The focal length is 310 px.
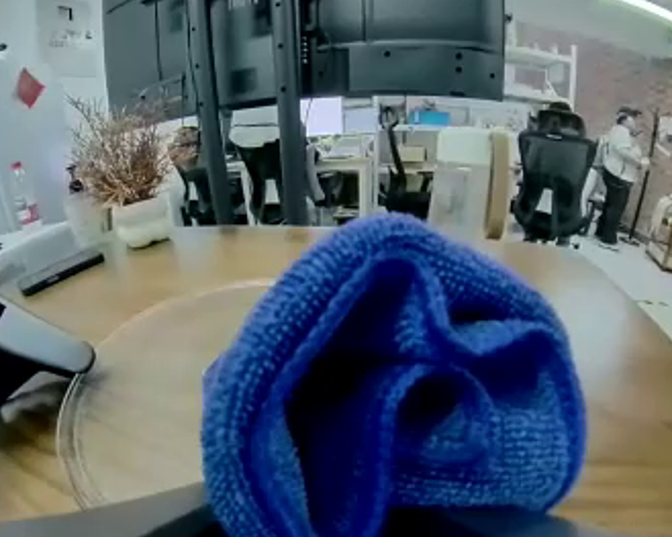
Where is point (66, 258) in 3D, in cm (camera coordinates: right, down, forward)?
(-51.1, -3.8, 47.9)

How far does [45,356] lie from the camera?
0.16 meters

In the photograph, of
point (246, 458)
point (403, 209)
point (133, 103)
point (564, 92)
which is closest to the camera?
point (246, 458)

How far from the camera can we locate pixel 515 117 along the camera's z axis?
2.90 metres

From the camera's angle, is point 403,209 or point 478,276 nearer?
point 478,276

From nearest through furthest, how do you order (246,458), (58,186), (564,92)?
(246,458), (58,186), (564,92)

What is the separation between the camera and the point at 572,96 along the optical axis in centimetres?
264.8

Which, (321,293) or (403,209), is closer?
(321,293)

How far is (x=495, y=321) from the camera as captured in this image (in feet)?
0.25

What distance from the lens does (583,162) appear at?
162.7cm

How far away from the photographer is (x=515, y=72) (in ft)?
9.02

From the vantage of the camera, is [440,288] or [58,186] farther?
[58,186]

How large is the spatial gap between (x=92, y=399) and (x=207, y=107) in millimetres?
705

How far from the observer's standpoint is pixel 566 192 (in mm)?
1781

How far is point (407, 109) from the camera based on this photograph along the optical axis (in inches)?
111.44

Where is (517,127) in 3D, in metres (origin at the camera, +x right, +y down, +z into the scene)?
(1.868, -1.515, 2.901)

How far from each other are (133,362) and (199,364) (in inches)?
2.40

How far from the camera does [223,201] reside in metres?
0.77

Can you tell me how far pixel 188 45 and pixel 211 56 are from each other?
6.4 centimetres

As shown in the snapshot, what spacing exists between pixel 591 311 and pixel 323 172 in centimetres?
214.2

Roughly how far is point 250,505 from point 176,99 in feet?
3.33

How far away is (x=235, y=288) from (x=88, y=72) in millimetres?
2351

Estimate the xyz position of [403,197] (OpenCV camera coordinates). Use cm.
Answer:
(50.5, -54.5, 231.7)
